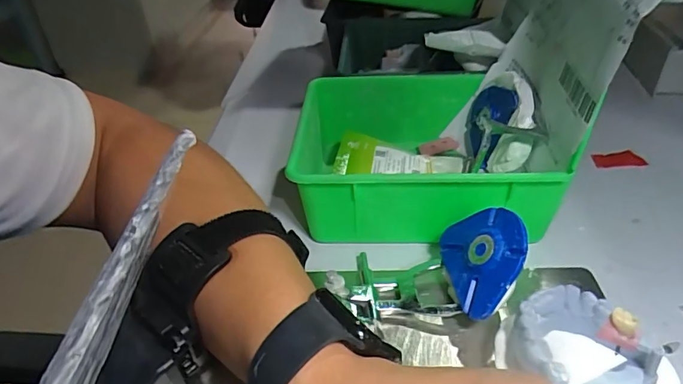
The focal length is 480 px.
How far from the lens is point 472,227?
0.926 ft

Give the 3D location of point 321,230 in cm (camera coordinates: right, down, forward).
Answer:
(-1.4, 2.6, 32.9)

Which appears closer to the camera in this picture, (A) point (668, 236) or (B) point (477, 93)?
(A) point (668, 236)

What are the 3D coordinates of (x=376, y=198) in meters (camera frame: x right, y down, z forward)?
(0.022, 0.004, 0.304)

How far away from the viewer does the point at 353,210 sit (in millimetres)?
314

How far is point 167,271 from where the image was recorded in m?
0.230

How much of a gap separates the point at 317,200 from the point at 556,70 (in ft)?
0.572

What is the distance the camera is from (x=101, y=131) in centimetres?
29.0

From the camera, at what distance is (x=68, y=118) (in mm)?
271

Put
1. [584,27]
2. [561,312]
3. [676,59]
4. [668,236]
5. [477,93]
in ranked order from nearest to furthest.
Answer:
1. [561,312]
2. [584,27]
3. [668,236]
4. [477,93]
5. [676,59]

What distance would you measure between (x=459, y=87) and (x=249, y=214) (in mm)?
229

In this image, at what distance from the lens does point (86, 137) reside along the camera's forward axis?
0.280m

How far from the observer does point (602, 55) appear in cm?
25.7

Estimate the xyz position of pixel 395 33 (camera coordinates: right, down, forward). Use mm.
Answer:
(60, -177, 537)

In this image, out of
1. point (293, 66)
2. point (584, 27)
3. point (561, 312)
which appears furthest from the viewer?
point (293, 66)

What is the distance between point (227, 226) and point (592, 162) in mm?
307

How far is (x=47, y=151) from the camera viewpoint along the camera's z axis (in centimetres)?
25.7

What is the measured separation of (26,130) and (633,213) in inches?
15.11

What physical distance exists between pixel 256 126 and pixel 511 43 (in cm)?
27.5

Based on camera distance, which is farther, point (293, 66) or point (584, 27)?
point (293, 66)

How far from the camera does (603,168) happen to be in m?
0.389

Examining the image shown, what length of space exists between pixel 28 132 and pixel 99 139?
0.044m

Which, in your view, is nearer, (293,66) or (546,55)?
(546,55)
